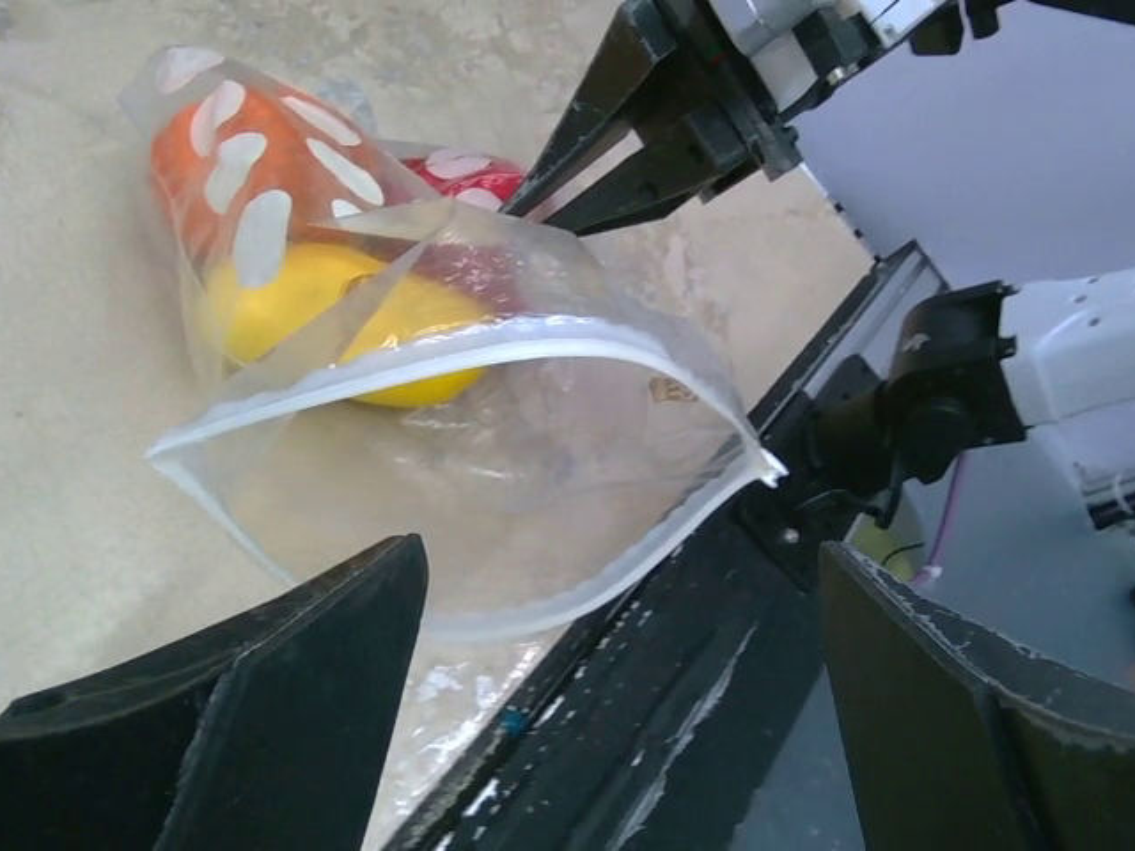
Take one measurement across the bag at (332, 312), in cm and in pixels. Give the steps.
Real size: about 23.7 cm
Edge pixels: (151, 146), (631, 586)
Size in the image = sqrt((631 - 151)^2 + (586 - 146)^2) = 651 px
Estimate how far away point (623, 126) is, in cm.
28.1
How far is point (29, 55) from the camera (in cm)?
31.6
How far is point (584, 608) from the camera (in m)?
0.262
